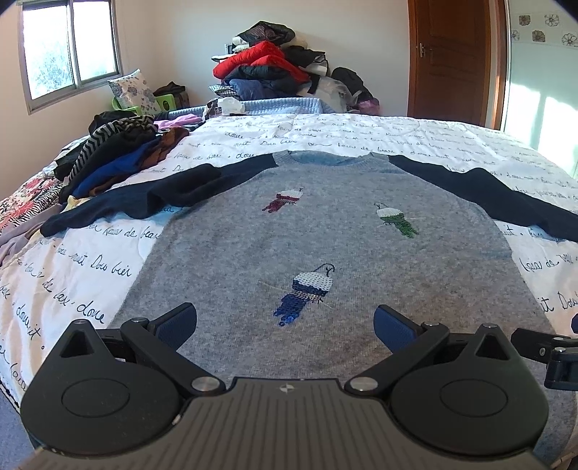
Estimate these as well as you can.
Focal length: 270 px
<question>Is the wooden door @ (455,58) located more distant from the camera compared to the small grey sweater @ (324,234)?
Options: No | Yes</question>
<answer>Yes</answer>
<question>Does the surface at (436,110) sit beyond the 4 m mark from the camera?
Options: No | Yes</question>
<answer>No</answer>
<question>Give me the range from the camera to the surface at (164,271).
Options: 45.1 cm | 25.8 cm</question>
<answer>25.8 cm</answer>
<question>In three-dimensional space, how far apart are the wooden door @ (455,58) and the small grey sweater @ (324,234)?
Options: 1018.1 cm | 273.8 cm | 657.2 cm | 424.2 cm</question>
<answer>273.8 cm</answer>
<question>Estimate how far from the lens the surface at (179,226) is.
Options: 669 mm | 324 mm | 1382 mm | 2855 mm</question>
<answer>324 mm</answer>
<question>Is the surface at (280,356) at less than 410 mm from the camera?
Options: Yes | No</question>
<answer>Yes</answer>
